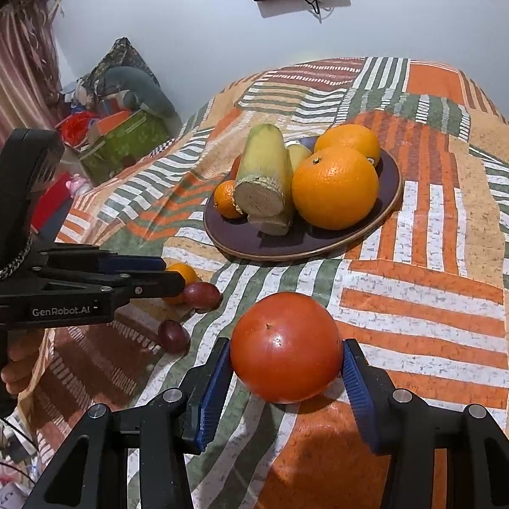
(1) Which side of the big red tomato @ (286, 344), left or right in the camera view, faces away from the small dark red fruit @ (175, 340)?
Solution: right
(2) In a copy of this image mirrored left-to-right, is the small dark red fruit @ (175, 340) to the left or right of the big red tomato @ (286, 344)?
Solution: right
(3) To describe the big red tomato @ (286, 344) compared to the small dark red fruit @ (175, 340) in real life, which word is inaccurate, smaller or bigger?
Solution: smaller
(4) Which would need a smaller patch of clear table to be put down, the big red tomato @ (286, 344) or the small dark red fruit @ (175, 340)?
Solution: the small dark red fruit
